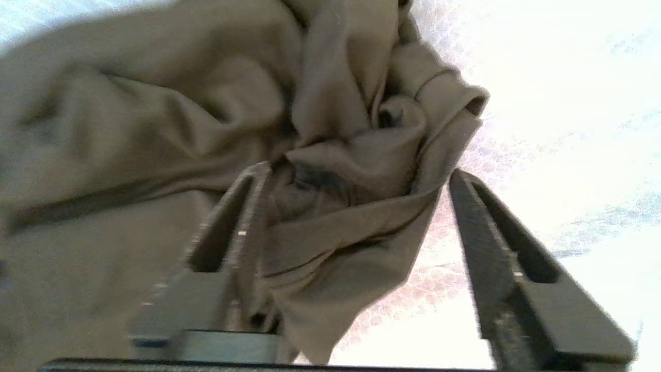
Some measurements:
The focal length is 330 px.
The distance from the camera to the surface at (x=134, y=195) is 15.2 centimeters.
